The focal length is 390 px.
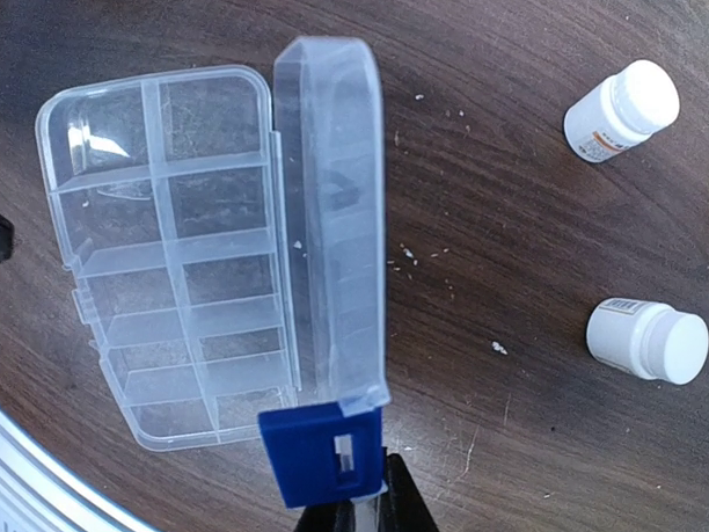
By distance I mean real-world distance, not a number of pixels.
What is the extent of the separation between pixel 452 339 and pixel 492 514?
10.3cm

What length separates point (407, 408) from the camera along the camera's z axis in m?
0.173

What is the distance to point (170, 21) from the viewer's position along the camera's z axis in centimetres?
17.7

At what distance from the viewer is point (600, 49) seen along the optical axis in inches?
6.86

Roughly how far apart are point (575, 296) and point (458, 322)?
0.205 ft

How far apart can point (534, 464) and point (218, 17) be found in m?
0.291

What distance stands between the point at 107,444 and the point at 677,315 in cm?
28.2

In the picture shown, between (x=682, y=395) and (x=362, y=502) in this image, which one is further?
(x=682, y=395)

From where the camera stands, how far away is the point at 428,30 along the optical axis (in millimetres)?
175

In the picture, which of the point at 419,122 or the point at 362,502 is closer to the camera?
the point at 362,502

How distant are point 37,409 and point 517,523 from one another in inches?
11.28

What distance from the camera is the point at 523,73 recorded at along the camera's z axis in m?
0.174

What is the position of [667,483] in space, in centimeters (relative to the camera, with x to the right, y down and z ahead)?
(20.1, 14.2, 16.9)

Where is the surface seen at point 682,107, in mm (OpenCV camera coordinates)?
(208, -99, 173)

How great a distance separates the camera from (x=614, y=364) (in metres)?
0.151

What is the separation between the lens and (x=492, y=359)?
0.173 metres

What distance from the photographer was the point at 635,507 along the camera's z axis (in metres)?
0.170

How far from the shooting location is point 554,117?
17.4 centimetres

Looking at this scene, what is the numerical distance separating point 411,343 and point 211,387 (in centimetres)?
9.6

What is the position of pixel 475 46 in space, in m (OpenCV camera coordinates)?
(0.062, -0.113, 0.175)
